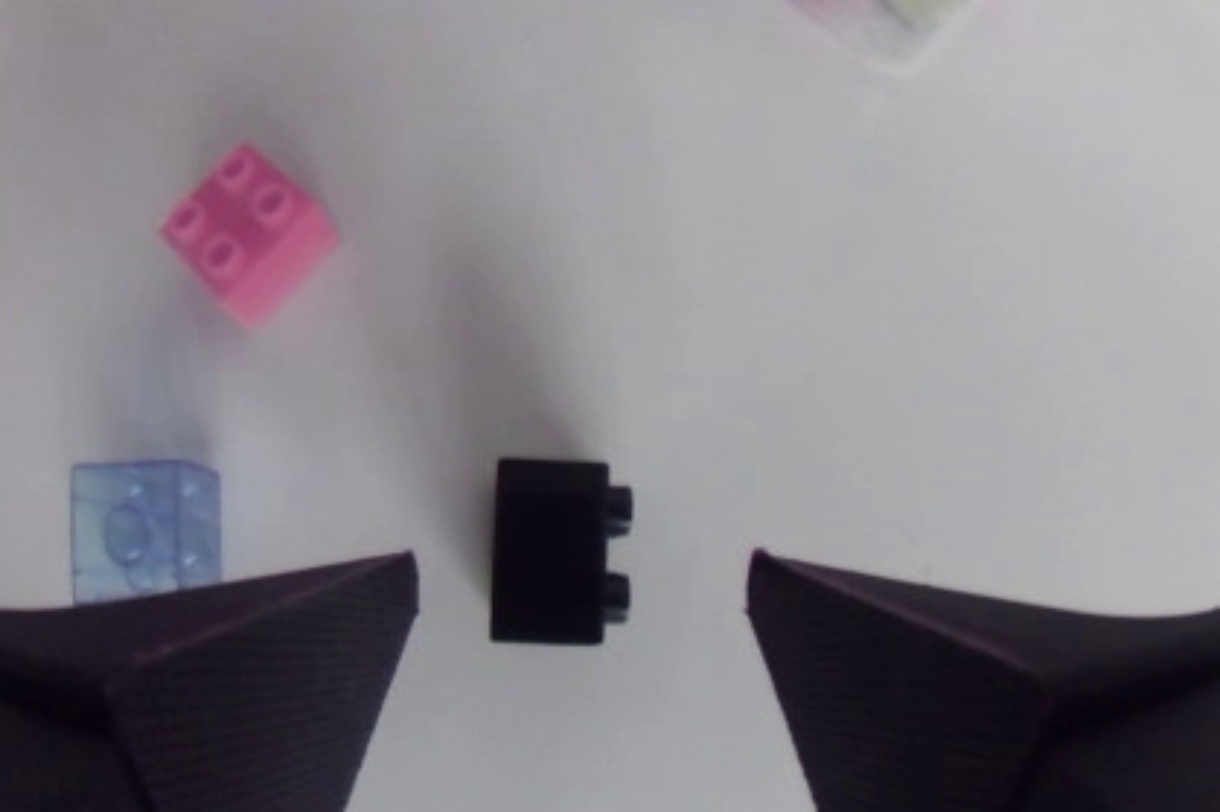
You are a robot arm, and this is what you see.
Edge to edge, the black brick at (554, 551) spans 0.7 inches.
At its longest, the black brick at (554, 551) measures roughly 1.2 inches.
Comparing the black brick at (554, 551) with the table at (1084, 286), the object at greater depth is the table.
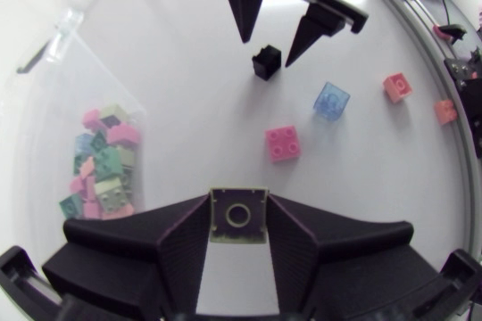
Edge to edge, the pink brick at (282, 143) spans 1.3 inches.
